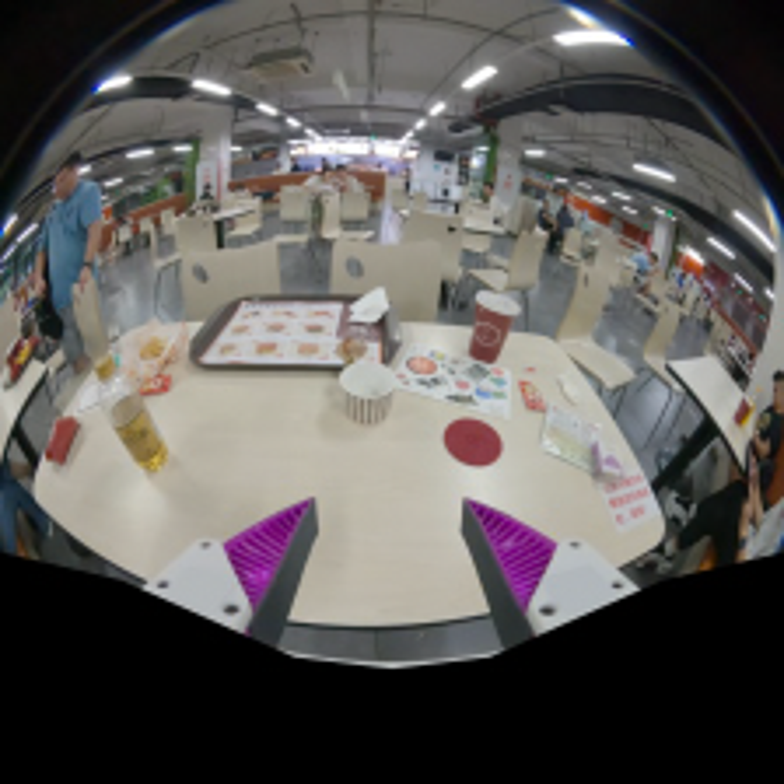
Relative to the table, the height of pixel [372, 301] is 0.030 meters.
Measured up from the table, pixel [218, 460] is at 0.000 meters.
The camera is 0.326 meters above the table.
